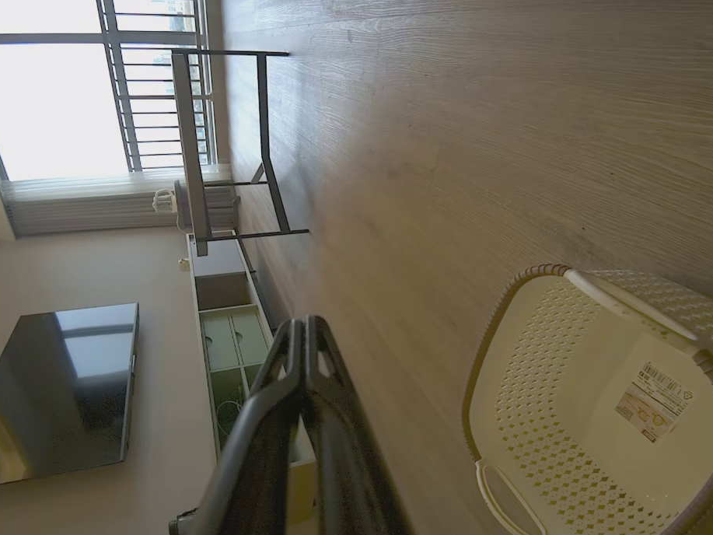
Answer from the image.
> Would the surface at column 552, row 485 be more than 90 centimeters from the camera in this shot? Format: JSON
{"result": false}
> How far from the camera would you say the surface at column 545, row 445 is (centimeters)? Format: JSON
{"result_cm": 50.2}
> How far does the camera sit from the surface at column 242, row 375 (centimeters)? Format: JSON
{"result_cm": 169.3}
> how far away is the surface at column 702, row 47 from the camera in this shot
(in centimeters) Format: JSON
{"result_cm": 38.8}
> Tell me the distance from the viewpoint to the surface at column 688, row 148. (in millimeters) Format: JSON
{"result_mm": 412}
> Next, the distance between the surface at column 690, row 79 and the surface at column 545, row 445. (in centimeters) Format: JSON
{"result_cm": 42.5}
